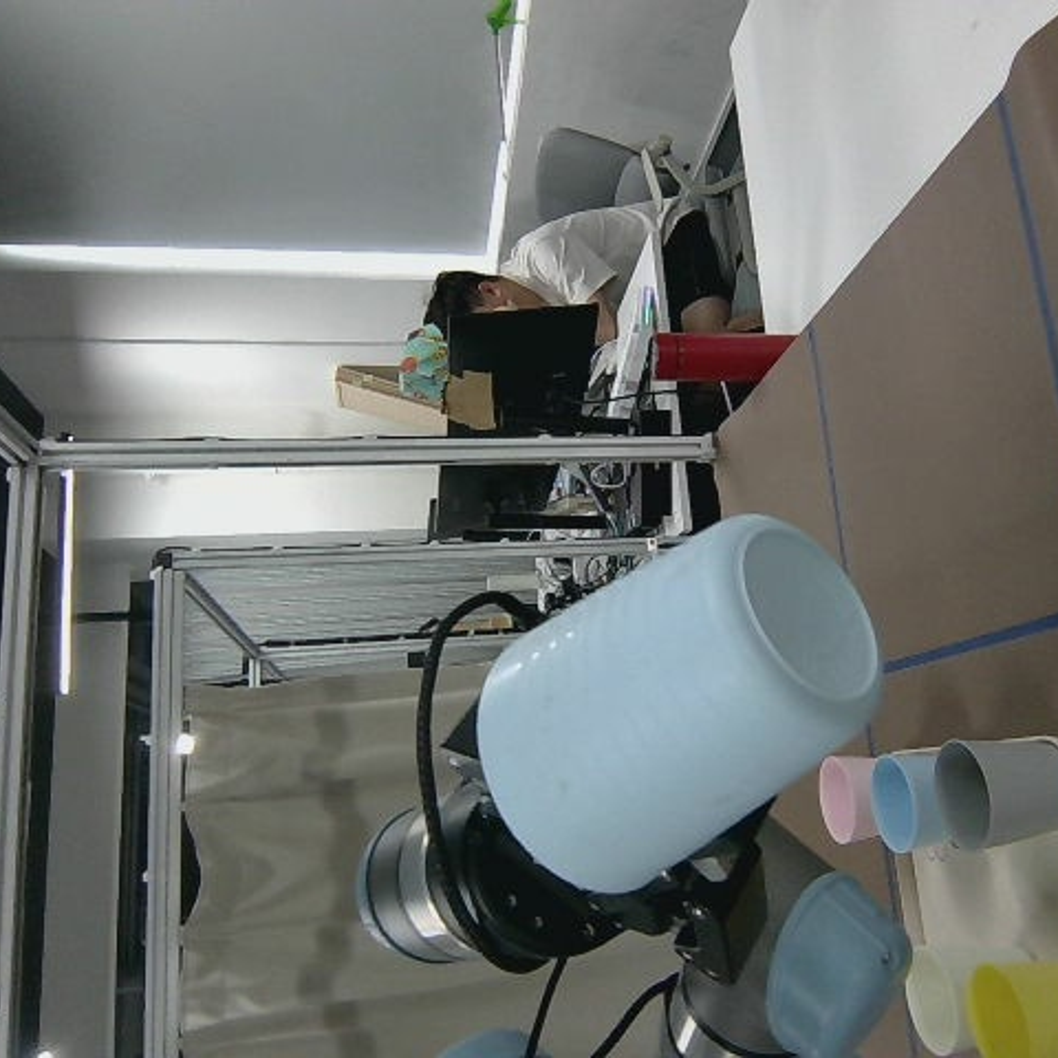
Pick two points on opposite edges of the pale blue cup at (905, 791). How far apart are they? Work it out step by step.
Physical size ≈ 7.4 cm
Edges: (900, 752), (914, 850)
Apparent size = √((914 − 900)² + (850 − 752)²) = 99 px
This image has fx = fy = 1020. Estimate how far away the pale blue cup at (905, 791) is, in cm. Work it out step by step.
Distance = focal length × physical size / apparent size = 1020 × 7.4 / 99 = 76.2 cm
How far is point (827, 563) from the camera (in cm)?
33.7
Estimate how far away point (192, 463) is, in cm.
134.7
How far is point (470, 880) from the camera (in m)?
0.420
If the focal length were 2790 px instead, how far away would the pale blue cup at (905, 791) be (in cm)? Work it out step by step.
Distance = focal length × physical size / apparent size = 2790 × 7.4 / 99 = 208.5 cm
